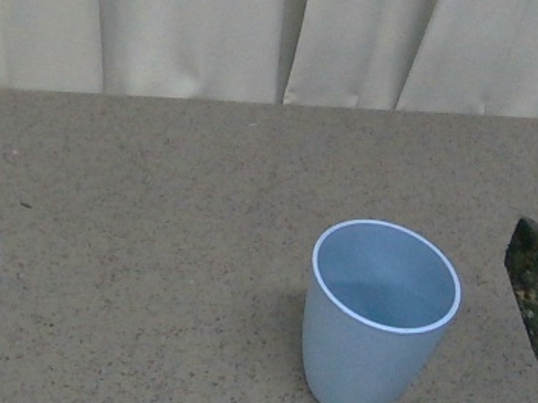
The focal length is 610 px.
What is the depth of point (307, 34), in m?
0.610
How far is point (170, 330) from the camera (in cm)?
41.0
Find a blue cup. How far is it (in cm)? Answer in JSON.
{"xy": [384, 292], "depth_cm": 37.9}
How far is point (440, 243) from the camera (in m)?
0.503
